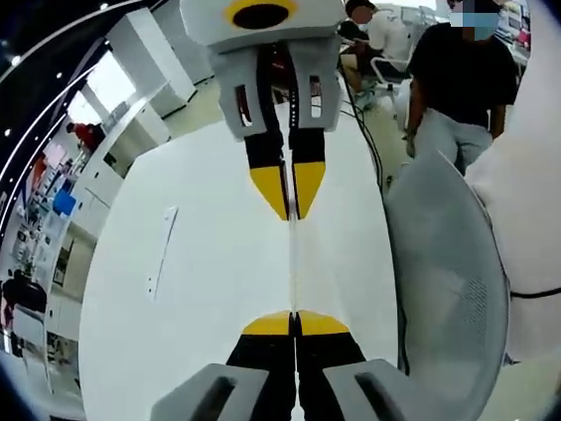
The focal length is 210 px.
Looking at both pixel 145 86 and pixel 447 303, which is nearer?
pixel 447 303

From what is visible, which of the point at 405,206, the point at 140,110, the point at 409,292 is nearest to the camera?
the point at 409,292

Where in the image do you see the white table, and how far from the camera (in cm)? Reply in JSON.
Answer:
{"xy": [207, 273], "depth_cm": 45.2}

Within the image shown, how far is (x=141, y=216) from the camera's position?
0.671 metres

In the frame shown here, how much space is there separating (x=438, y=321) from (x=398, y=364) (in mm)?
101

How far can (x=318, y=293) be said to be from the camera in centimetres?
35.6

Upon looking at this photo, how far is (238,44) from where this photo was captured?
0.309 ft

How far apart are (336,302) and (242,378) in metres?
0.326

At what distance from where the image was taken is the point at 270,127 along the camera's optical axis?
12.5cm

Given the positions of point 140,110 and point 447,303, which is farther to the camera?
point 140,110

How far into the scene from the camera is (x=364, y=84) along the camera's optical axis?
1.569 metres

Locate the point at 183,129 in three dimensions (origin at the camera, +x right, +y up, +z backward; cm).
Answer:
(-146.1, 120.3, -274.4)

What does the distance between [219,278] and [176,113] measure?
13.246 feet

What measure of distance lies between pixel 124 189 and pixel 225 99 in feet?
3.559

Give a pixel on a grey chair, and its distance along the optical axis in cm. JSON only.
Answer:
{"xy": [445, 283], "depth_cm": 23.8}

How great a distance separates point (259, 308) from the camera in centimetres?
37.3

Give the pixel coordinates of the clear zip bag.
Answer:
[293,263]

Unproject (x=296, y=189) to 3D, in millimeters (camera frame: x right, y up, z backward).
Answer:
(11, 15, -143)

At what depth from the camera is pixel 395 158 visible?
52.87 inches

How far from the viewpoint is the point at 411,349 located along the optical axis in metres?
0.250

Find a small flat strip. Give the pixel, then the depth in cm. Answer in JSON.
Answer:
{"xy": [160, 250], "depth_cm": 54.3}
